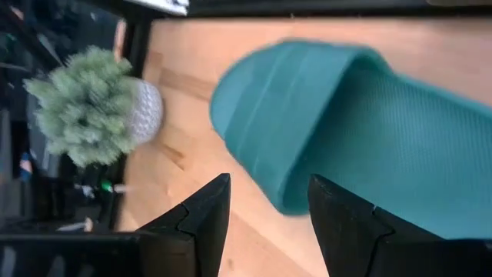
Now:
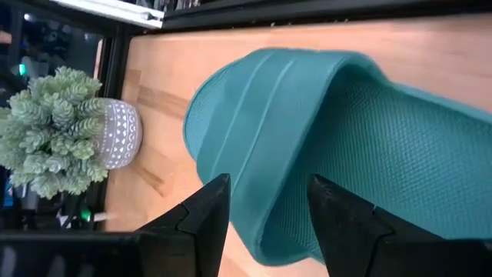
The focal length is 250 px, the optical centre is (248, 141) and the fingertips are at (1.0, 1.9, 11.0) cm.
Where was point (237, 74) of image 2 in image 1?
[262, 62]
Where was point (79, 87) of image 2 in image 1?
[112, 66]
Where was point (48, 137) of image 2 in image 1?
[86, 111]
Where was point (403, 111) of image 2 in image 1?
[408, 99]
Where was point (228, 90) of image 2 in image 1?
[254, 76]
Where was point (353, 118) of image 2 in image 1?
[361, 100]
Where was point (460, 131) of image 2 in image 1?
[458, 120]
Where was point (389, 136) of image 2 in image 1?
[394, 121]
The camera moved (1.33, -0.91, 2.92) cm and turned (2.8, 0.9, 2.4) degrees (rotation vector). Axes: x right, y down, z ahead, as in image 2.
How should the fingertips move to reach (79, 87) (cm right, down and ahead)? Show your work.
Match in image 1: (112, 66)
Lens distortion: small
Corrected for the turn = (112, 66) rotated by (-2.8, -0.9, -2.4) degrees = (106, 84)
Parallax in x = 106 - 79 = 27 px
Pixels from centre = 106 - 248 = -142 px
Depth = (focal length * move right - pixels from centre * move ahead) / parallax = (250 * 1.33 - (-142) * 2.92) / 27 = (332.5 - (-414.64)) / 27 = 747.14 / 27 = 27.7 cm
Right of the camera ~ -18.9 cm
Down from the camera ~ -6.0 cm
From the fingertips = (right, down, depth) - fingertips = (-18.9, -6.0, 27.7) - (1.0, 1.9, 11.0) = (-19.9, -7.9, 16.7) cm
If I closed now, would that point be between the fingertips? no
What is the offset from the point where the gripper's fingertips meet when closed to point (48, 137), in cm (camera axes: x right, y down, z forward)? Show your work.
Match in image 1: (86, 111)
Lens distortion: small
Corrected for the turn = (86, 111) rotated by (-2.8, -0.9, -2.4) degrees = (80, 130)
Parallax in x = 80 - 48 = 32 px
Pixels from centre = 80 - 248 = -168 px
Depth = (focal length * move right - pixels from centre * move ahead) / parallax = (250 * 1.33 - (-168) * 2.92) / 32 = (332.5 - (-490.56)) / 32 = 823.06 / 32 = 25.7 cm
Right of the camera ~ -20.8 cm
Down from the camera ~ -0.4 cm
From the fingertips = (right, down, depth) - fingertips = (-20.8, -0.4, 25.7) - (1.0, 1.9, 11.0) = (-21.8, -2.3, 14.7) cm
If I closed now, would that point be between the fingertips? no
